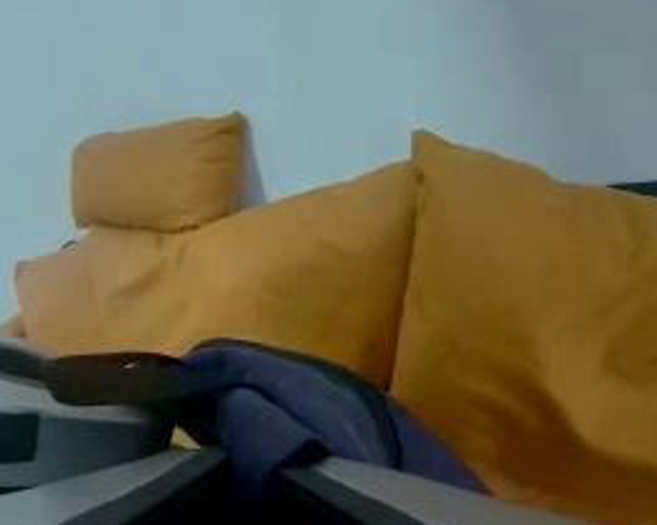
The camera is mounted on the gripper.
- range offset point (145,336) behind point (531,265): 232 millimetres
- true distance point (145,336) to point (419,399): 368 millimetres
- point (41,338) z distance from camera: 763 millimetres
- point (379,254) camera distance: 320 millimetres
